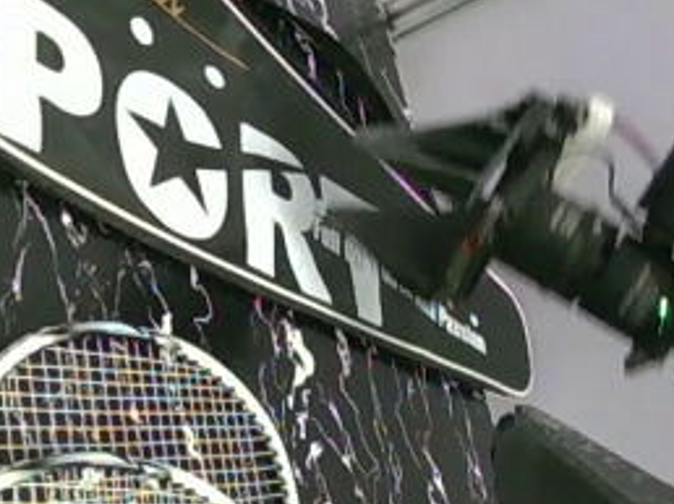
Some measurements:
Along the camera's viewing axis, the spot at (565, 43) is 92.8 centimetres out.
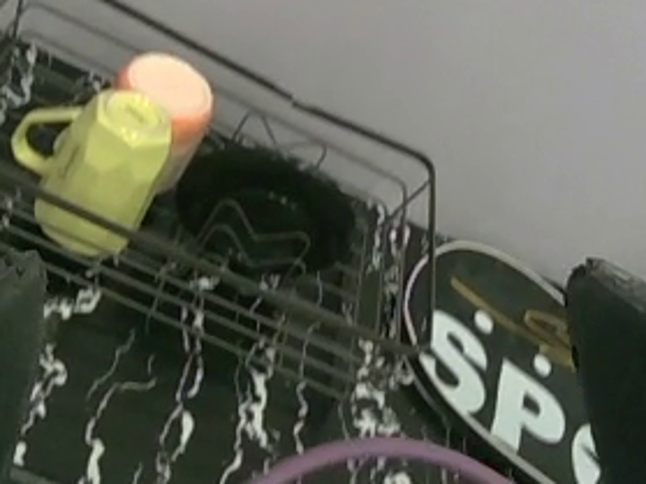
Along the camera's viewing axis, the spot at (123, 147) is 63.8 centimetres out.
